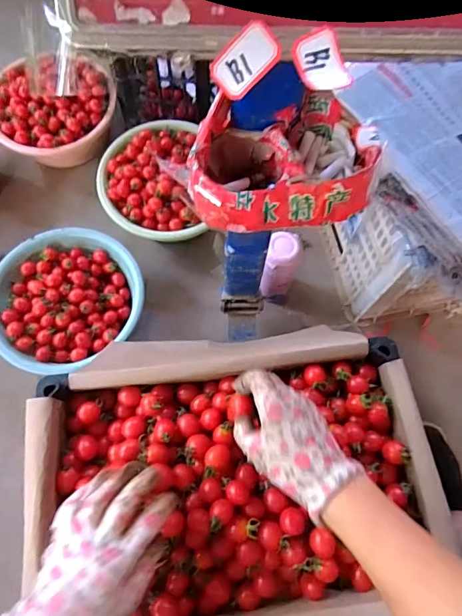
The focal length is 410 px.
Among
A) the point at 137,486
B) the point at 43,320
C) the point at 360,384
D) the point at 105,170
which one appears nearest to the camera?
the point at 137,486

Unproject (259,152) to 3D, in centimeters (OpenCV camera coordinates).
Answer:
(2.5, -13.5, 35.7)

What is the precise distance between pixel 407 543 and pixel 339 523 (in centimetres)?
4.9

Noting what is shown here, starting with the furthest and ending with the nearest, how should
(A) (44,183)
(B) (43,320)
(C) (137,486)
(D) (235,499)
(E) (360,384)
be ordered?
1. (A) (44,183)
2. (B) (43,320)
3. (E) (360,384)
4. (D) (235,499)
5. (C) (137,486)

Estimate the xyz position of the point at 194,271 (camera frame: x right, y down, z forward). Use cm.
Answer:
(-7.7, -7.7, 85.8)

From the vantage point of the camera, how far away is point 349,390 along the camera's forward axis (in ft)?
1.593

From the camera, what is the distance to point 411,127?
0.529 metres

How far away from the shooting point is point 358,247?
71.5cm

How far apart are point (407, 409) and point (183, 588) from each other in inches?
11.88

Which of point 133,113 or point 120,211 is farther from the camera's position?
point 133,113

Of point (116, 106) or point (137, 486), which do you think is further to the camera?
point (116, 106)

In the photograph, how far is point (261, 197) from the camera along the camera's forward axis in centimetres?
30.9

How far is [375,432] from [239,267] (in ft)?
0.909

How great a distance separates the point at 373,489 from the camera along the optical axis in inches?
13.33

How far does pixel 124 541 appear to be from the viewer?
1.142ft

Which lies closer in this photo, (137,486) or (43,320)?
(137,486)

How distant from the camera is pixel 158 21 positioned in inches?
8.58

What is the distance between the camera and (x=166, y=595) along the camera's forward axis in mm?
417

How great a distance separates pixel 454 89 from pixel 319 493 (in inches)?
21.80

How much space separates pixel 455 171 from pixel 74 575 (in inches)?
23.04

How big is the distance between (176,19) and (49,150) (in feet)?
2.214

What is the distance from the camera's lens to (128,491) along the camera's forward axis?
37.0 centimetres

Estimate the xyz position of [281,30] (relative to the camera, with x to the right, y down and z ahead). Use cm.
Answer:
(2.7, -14.8, 22.1)
